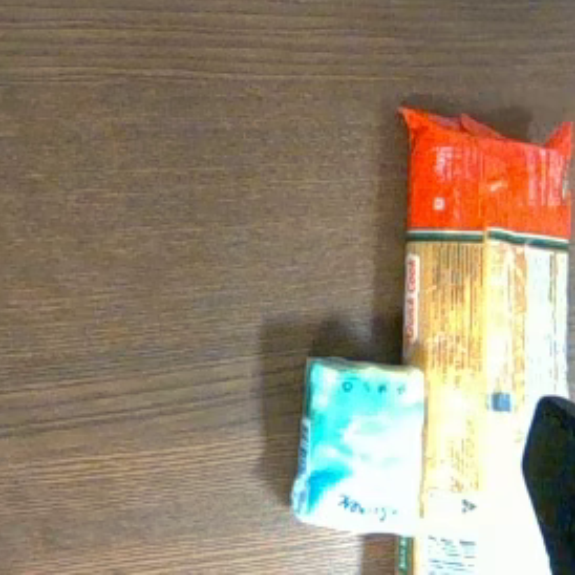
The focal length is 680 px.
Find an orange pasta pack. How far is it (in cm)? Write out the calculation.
Pixel: (490, 183)
Edges: (403, 342), (565, 343)
Size in pixels = sqrt((565 - 403)**2 + (343 - 342)**2) = 162 px
Real size ~ 7.7 cm
Depth = focal length * real size / size in pixels = 680 * 7.7 / 162 = 32.3 cm
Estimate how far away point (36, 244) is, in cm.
32.5
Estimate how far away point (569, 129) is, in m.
0.363
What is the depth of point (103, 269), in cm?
33.0
